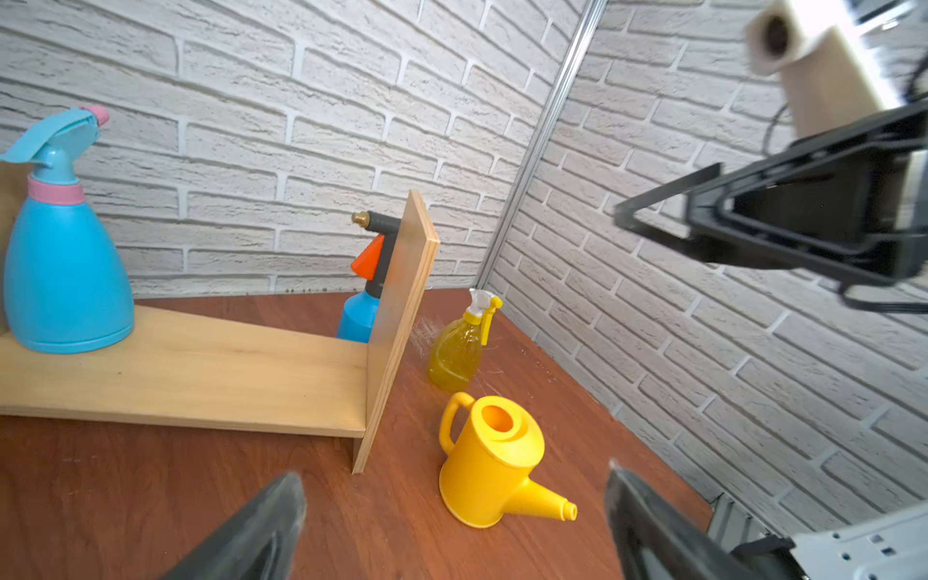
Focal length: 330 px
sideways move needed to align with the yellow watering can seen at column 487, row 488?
right 1.4 in
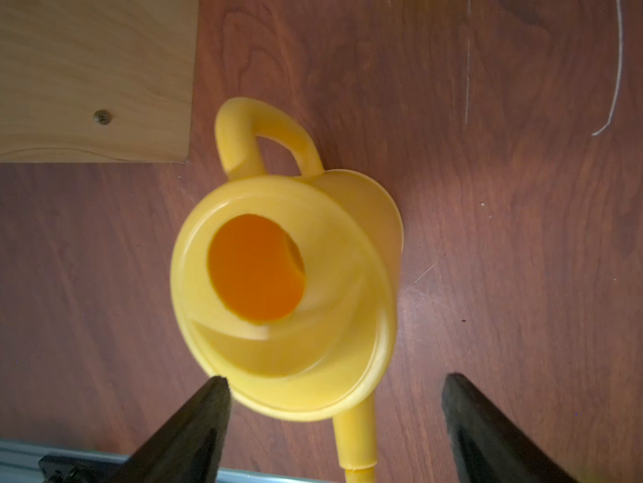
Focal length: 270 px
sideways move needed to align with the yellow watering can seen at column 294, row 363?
left 0.7 in
